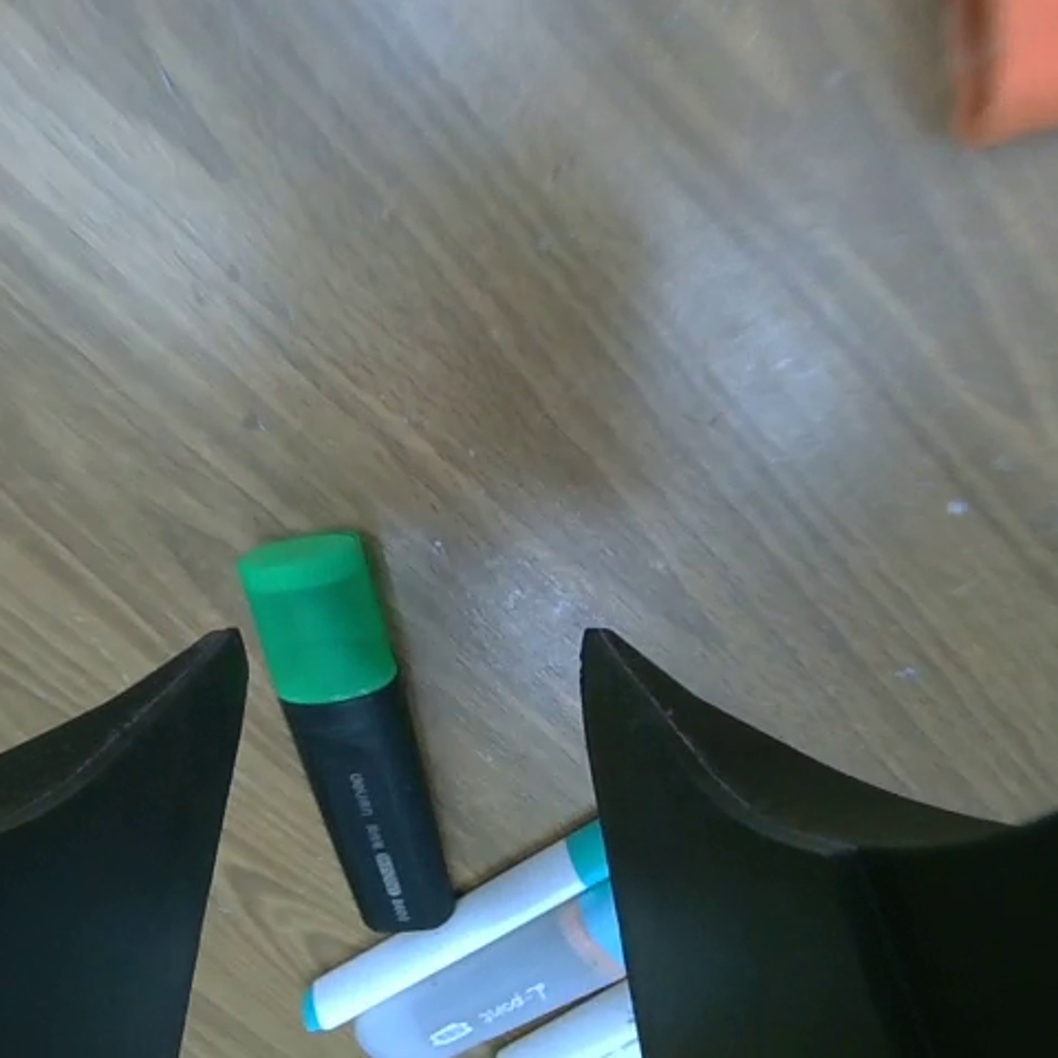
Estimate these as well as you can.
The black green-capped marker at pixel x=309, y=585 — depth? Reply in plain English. The camera sees the black green-capped marker at pixel x=309, y=585 at a depth of 17.1 centimetres.
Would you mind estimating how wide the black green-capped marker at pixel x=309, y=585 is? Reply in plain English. The breadth of the black green-capped marker at pixel x=309, y=585 is about 2.5 centimetres.
